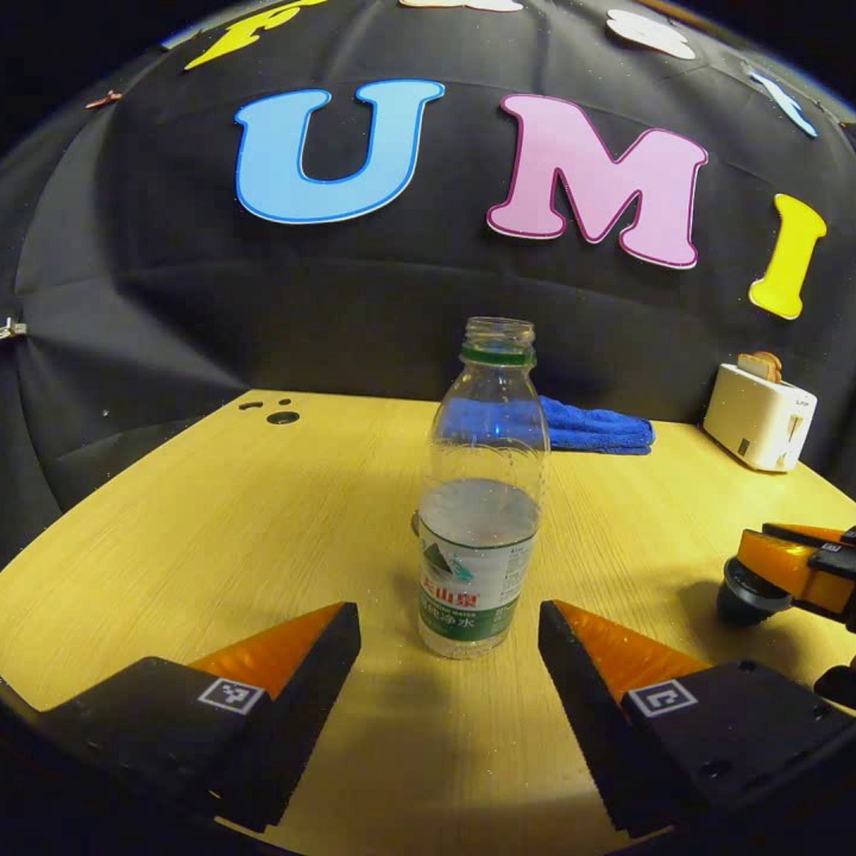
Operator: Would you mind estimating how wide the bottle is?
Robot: Around 55 mm, I'd say.
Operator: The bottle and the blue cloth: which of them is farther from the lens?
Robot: The blue cloth, I'd say.
